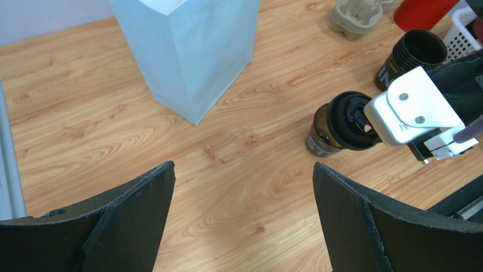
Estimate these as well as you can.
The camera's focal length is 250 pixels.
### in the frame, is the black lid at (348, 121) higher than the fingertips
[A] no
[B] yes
B

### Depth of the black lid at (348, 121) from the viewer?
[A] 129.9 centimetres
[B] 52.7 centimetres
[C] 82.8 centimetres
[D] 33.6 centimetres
D

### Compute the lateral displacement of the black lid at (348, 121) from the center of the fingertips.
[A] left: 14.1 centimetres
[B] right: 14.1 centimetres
B

